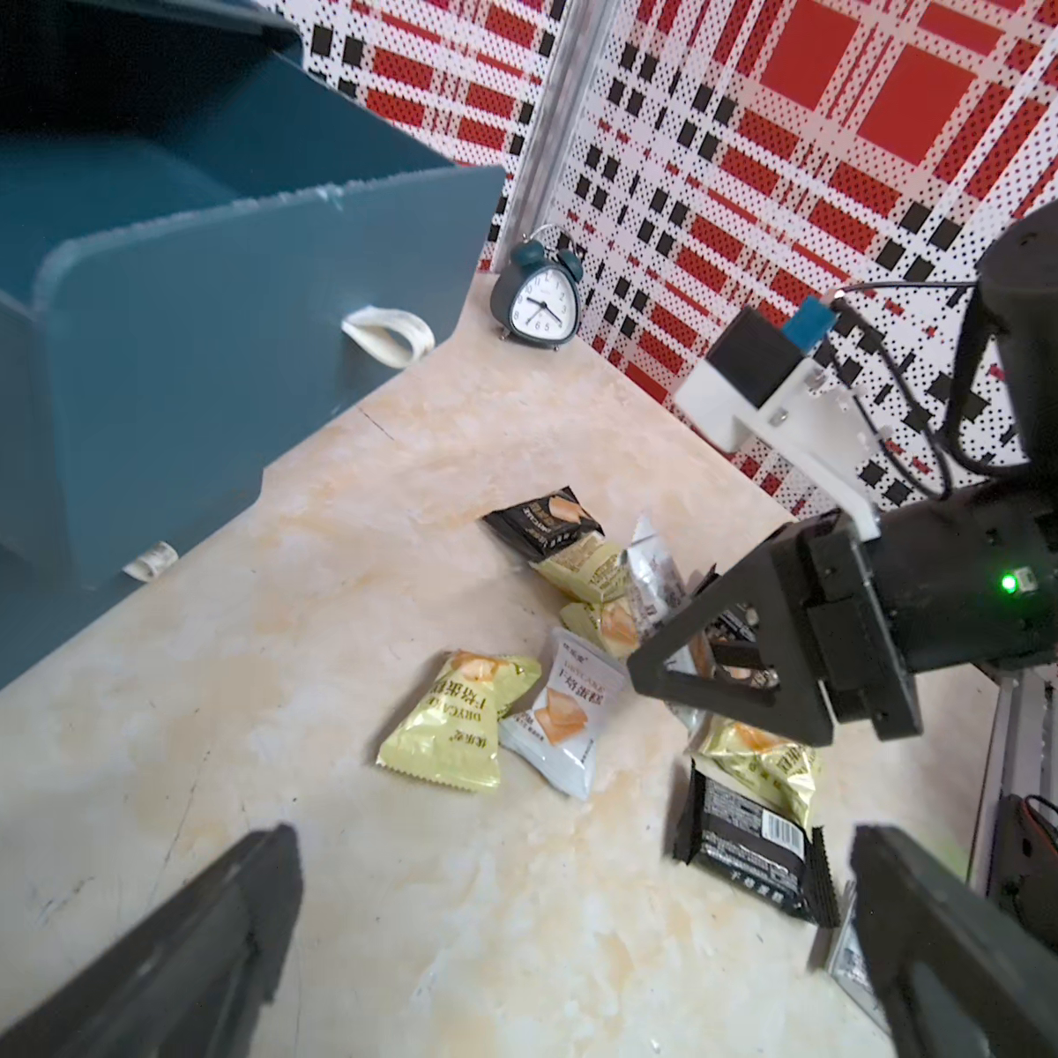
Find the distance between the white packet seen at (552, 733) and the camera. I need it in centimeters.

Around 30.2 centimeters.

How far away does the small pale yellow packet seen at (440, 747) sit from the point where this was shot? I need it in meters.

Around 0.273 meters.

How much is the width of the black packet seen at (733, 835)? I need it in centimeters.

Around 4.4 centimeters.

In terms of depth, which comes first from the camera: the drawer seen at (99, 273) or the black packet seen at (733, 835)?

The drawer.

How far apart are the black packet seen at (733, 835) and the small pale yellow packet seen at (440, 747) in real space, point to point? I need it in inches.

Around 6.2 inches.

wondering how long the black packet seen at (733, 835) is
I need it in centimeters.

Around 8.6 centimeters.

